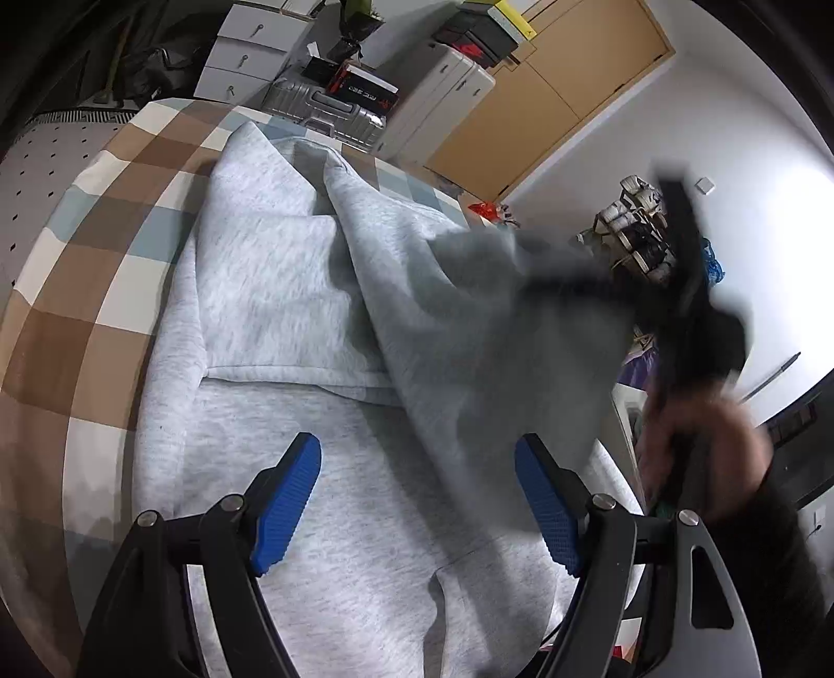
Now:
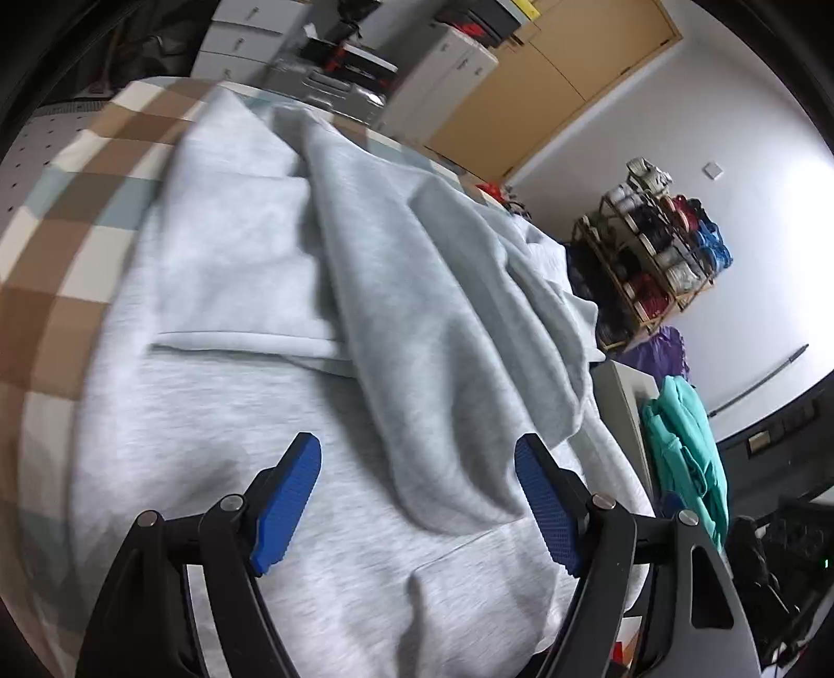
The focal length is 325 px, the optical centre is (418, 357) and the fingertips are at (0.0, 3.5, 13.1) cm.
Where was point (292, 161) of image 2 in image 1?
[314, 198]
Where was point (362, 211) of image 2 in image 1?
[390, 253]
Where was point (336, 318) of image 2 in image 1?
[376, 352]
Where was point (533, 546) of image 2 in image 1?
[536, 547]
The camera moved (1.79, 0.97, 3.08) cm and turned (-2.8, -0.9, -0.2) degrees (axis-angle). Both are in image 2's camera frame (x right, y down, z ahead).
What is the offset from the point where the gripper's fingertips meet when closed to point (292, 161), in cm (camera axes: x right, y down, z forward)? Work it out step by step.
In image 1: (314, 198)
Lens distortion: too large to triangulate
Depth by eye ≈ 22.2 cm
Right of the camera ≈ -10.6 cm
Down from the camera ≈ -16.5 cm
Offset = (right, down, depth) − fingertips = (-10.6, -16.5, 22.2) − (0.0, 3.5, 13.1) = (-10.6, -20.0, 9.1) cm
Is that point where the fingertips would close? no
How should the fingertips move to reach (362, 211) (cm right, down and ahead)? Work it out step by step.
In image 1: (390, 253)
Lens distortion: too large to triangulate
Depth by eye ≈ 21.3 cm
Right of the camera ≈ -4.1 cm
Down from the camera ≈ -10.4 cm
Offset = (right, down, depth) − fingertips = (-4.1, -10.4, 21.3) − (0.0, 3.5, 13.1) = (-4.1, -13.9, 8.2) cm
Is that point where the fingertips would close? no
